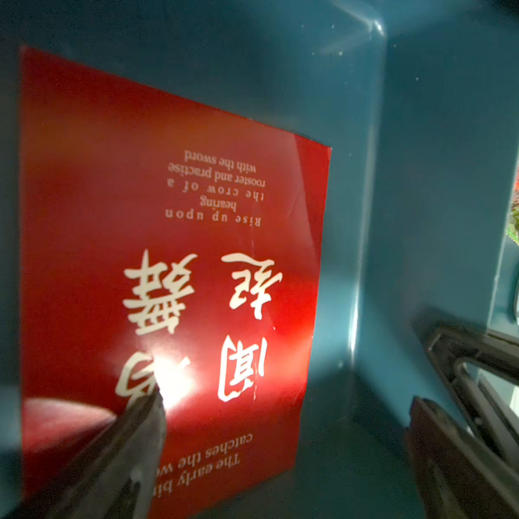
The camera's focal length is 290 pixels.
in-plane offset from the tool axis to the red postcard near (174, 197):
3cm to the left, then 6cm up
remaining stroke from fingertips to the red postcard:
2cm
